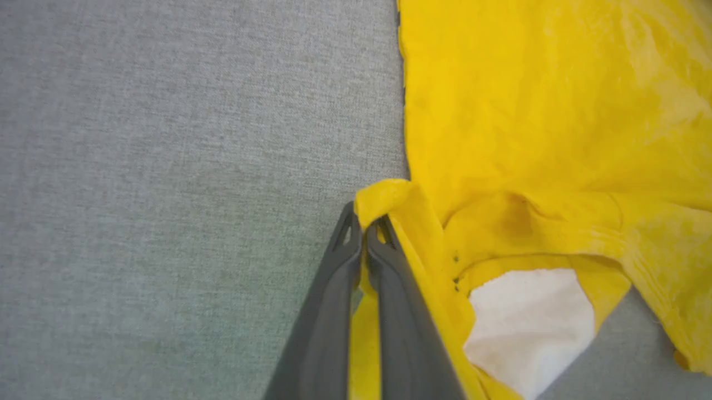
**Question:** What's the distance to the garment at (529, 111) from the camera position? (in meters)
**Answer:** 0.141 m

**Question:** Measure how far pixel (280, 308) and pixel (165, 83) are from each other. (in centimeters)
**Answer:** 10.8 cm

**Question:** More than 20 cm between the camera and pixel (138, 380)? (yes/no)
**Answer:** no

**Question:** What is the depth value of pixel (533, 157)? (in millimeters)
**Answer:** 137 mm

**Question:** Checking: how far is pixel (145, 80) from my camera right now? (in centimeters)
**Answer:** 11.2 cm

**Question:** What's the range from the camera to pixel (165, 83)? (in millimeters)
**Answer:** 113 mm

